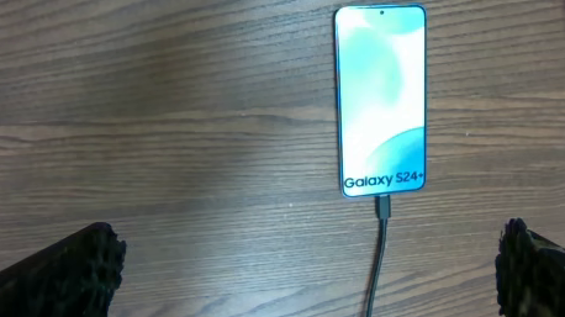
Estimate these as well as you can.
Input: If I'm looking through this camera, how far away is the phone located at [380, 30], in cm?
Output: Its depth is about 31.9 cm.
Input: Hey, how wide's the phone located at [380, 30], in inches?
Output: Approximately 2.9 in.
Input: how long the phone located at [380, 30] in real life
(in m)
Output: 0.157 m end to end.
